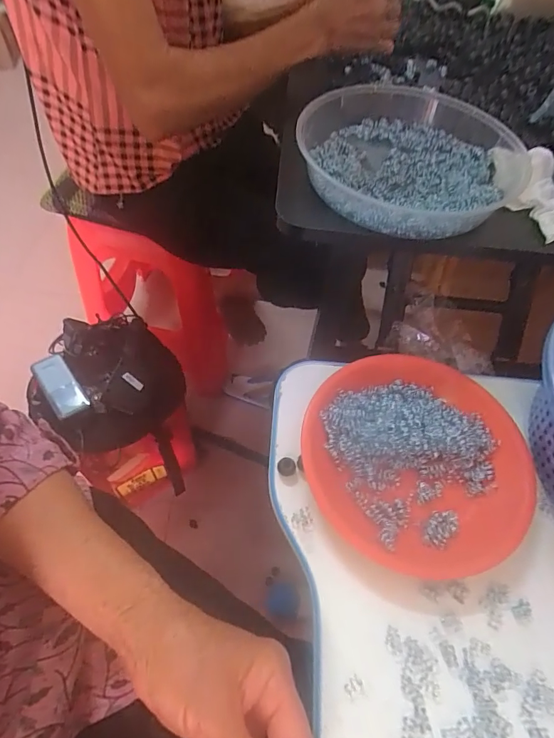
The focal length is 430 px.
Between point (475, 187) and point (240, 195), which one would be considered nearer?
point (475, 187)

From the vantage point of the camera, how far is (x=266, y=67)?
20.56 inches

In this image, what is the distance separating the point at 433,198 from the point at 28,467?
42.5 centimetres

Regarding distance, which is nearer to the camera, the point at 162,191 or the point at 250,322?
the point at 162,191

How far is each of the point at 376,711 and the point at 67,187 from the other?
0.88 metres

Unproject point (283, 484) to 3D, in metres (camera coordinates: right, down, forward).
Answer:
(0.006, 0.100, 0.368)

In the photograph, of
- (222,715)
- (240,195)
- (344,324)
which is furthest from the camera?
(344,324)

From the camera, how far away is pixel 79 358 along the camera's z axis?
74.7 cm

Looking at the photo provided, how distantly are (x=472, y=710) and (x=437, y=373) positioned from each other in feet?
0.85

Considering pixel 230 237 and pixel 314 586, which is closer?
pixel 314 586

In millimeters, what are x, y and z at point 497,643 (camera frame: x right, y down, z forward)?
(161, 200, 310)

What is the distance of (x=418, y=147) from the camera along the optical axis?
1.607 feet

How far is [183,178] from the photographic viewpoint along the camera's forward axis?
665 millimetres

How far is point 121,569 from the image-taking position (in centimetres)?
28.0

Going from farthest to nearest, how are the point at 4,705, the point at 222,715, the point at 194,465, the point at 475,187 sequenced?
the point at 194,465
the point at 475,187
the point at 4,705
the point at 222,715

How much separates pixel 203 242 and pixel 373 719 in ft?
2.12

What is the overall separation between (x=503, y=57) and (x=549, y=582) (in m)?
0.69

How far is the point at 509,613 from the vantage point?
322 mm

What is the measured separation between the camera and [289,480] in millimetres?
369

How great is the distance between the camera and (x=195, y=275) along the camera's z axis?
3.008 ft

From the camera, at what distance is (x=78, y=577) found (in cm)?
28.2

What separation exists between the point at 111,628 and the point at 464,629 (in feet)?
0.81

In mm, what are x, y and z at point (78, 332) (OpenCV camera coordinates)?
(-339, -63, 728)
